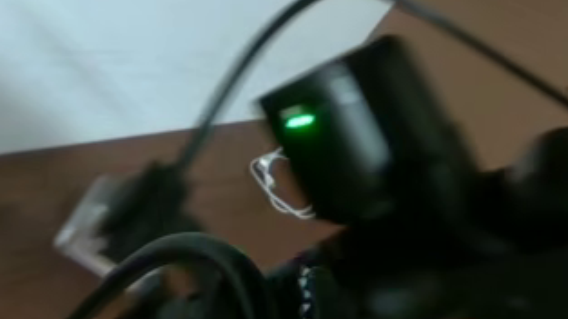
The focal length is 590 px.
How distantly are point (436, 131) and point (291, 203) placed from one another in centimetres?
67.8

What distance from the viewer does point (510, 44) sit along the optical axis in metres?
0.868

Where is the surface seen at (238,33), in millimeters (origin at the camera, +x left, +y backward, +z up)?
(60, -765, 167)

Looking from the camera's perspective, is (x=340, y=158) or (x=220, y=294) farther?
(x=340, y=158)

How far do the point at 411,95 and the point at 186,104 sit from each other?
632 mm

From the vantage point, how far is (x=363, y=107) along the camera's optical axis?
0.767 ft

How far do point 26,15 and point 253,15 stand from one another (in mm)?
306

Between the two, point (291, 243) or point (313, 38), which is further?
point (313, 38)

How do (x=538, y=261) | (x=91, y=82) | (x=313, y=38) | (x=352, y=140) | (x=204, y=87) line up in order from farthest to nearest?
(x=313, y=38)
(x=204, y=87)
(x=91, y=82)
(x=352, y=140)
(x=538, y=261)

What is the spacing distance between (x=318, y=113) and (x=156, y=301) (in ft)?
0.426

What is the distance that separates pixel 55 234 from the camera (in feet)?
2.095

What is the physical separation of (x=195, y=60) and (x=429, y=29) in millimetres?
405

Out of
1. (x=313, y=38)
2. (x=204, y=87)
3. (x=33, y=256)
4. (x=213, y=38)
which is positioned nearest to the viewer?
(x=33, y=256)

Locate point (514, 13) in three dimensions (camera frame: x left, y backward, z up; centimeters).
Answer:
(-34.1, -85.7, 21.6)

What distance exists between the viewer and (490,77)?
0.896 m

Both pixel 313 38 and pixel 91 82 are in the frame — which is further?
pixel 313 38

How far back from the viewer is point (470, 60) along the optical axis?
0.908 meters

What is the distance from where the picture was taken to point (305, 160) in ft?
0.792

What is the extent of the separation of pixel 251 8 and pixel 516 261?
1.931 feet

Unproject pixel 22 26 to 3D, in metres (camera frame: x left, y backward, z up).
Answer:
(0.243, -0.533, 0.124)

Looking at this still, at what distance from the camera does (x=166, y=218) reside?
0.248 m

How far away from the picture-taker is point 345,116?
0.232 metres

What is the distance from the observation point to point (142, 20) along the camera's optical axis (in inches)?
24.70
